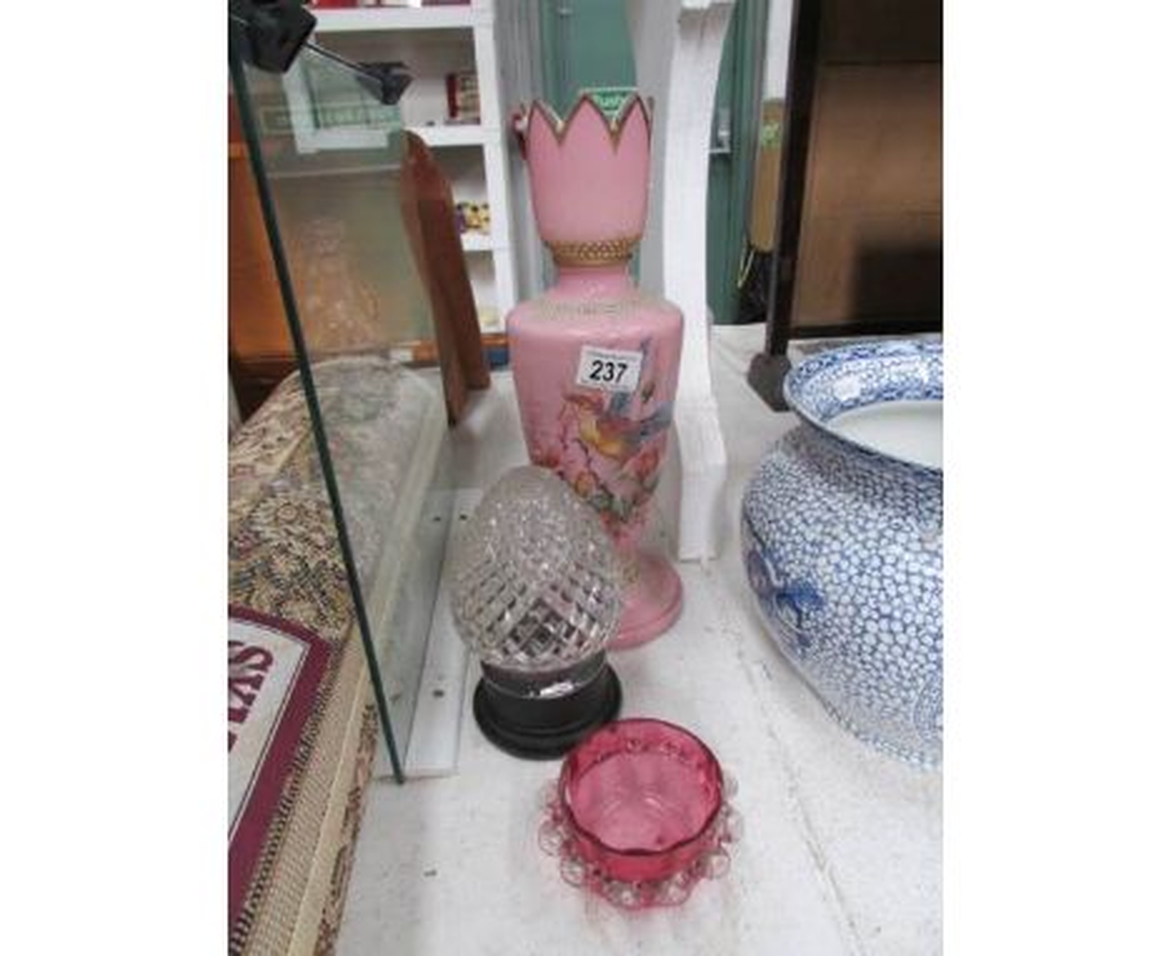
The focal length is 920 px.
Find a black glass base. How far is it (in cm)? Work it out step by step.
Pixel: (546, 717)
Endpoints: (481, 729), (621, 704)
Size in pixels = √((621 − 481)² + (729 − 704)²) = 142 px
True size ≈ 9.4 cm
Depth = focal length × true size / size in pixels = 920 × 9.4 / 142 = 60.9 cm
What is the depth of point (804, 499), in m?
0.566
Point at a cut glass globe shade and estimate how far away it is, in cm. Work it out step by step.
Pixel: (536, 586)
Endpoints: (526, 466), (546, 696)
Size in pixels = √((546 − 526)² + (696 − 466)²) = 231 px
True size ≈ 14.5 cm
Depth = focal length × true size / size in pixels = 920 × 14.5 / 231 = 57.7 cm
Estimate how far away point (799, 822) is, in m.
0.557
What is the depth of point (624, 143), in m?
0.601
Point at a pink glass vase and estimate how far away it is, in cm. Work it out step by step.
Pixel: (599, 341)
Endpoints: (579, 101), (629, 646)
Size in pixels = √((629 − 579)² + (646 − 101)²) = 547 px
True size ≈ 38.2 cm
Depth = focal length × true size / size in pixels = 920 × 38.2 / 547 = 64.2 cm
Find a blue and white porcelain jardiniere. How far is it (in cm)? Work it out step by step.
Pixel: (861, 541)
Endpoints: (851, 346), (876, 747)
Size in pixels = √((876 − 851)² + (747 − 346)²) = 402 px
True size ≈ 23.7 cm
Depth = focal length × true size / size in pixels = 920 × 23.7 / 402 = 54.2 cm
